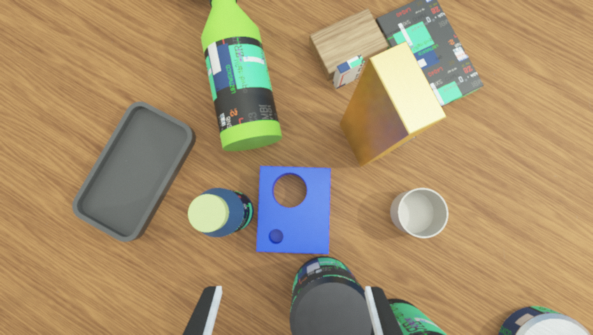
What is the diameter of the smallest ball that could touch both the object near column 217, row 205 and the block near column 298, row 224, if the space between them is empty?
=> 0.008 metres.
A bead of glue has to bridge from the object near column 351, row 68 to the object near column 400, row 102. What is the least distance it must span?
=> 0.038 metres.
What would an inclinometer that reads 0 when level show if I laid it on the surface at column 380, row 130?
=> 90 deg.
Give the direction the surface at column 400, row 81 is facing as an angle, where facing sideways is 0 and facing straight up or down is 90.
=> 90 deg.
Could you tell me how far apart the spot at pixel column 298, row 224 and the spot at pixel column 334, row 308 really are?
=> 0.117 metres.
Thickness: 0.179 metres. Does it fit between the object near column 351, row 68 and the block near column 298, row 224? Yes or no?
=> No.
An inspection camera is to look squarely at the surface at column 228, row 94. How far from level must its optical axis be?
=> 69 deg.
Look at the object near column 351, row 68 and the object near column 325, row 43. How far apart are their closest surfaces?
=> 0.003 metres.
